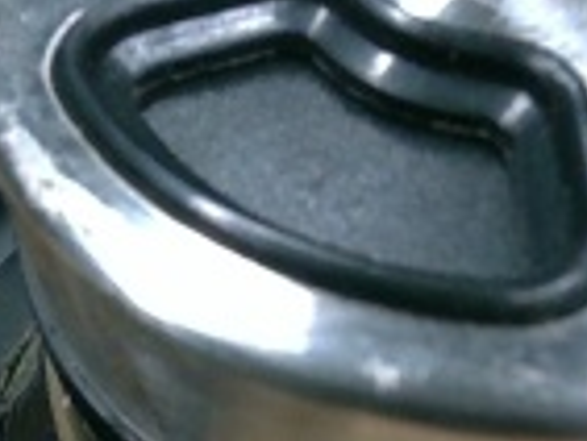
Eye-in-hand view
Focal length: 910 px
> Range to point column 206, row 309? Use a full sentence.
Point column 206, row 309 lies at roughly 5.1 centimetres from the camera.
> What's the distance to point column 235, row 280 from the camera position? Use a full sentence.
Point column 235, row 280 sits 5.2 centimetres from the camera.
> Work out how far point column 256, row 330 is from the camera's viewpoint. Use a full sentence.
Point column 256, row 330 sits 5.0 centimetres from the camera.
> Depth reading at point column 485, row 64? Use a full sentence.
The distance between the lens and point column 485, row 64 is 6.1 centimetres.
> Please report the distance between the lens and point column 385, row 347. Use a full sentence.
Measured from the camera, point column 385, row 347 is 4.9 centimetres away.
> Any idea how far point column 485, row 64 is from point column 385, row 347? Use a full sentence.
Measured point to point, point column 485, row 64 and point column 385, row 347 are 2.3 centimetres apart.
